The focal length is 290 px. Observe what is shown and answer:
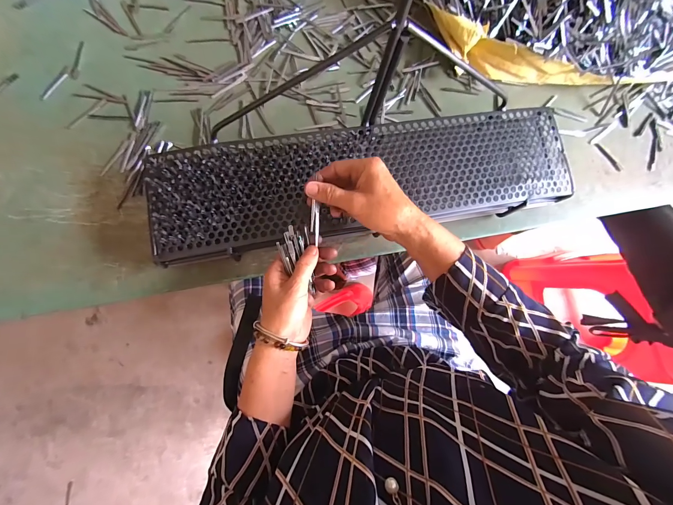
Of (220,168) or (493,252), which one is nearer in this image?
(220,168)

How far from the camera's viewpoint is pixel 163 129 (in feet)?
1.51

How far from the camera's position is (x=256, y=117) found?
1.574 feet

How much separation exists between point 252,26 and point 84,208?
1.301 feet

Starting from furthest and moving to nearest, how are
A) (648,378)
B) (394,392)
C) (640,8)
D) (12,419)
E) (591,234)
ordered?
(591,234) > (12,419) > (648,378) > (640,8) > (394,392)

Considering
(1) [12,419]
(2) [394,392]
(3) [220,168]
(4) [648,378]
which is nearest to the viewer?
(2) [394,392]

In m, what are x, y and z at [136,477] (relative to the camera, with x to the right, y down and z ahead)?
(-0.641, 0.723, 0.946)

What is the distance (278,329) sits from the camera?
0.31 m

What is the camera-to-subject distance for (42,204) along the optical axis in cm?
42.1

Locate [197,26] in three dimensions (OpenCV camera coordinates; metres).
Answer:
(-0.234, -0.381, 0.496)

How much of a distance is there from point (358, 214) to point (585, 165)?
0.51 m

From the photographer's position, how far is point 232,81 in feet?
1.58

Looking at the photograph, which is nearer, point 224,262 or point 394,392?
point 394,392

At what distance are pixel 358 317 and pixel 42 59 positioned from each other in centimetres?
63.8

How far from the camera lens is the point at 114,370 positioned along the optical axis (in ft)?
3.19

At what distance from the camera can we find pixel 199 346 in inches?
40.59

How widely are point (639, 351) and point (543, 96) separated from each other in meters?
0.70

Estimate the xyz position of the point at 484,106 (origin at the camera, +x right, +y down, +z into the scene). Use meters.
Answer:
(0.264, -0.261, 0.526)

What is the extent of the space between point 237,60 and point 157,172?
0.831ft

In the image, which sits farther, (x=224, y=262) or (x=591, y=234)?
(x=591, y=234)

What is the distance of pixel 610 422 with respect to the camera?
21.7 cm

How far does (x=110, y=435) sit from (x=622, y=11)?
1.65 meters

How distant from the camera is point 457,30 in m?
0.48
